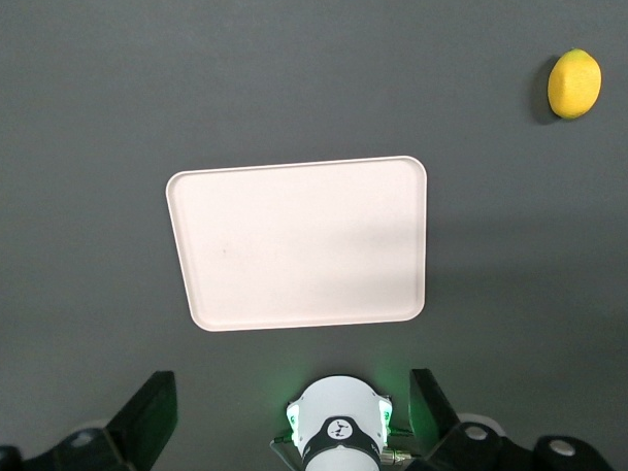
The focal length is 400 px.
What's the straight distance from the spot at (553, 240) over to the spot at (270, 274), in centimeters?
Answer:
~40.6 cm
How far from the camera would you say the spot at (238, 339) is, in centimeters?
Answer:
~63.2 cm
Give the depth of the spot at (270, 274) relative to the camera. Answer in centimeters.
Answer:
~59.4 cm
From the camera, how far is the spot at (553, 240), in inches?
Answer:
~21.8 in
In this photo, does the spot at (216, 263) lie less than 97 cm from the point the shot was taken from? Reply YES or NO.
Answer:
YES
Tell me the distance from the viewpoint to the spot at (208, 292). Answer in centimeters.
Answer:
~60.6 cm
